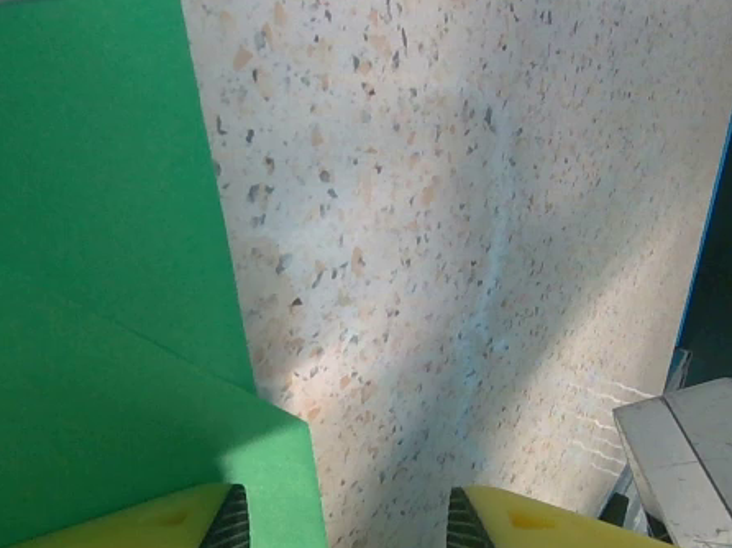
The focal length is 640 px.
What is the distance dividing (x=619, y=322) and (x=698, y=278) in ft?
1.041

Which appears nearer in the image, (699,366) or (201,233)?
(201,233)

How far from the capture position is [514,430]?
0.219 meters

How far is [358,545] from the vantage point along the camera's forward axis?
142 mm

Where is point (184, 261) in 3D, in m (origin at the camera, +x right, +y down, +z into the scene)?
(-0.022, -0.002, 0.078)

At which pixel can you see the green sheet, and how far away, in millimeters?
[10,297], 61 millimeters

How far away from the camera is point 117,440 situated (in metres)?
0.074

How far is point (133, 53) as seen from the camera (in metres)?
0.066

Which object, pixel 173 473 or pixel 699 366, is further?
pixel 699 366

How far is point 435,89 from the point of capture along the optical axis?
4.74 inches

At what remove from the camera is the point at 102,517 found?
7.5 cm

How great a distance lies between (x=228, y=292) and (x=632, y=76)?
0.636 ft

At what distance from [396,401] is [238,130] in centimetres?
7.7

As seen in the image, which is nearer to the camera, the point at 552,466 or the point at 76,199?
the point at 76,199

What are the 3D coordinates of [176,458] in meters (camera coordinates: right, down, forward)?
(-0.025, 0.024, 0.082)

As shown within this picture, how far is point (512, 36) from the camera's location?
142mm

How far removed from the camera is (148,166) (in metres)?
0.070
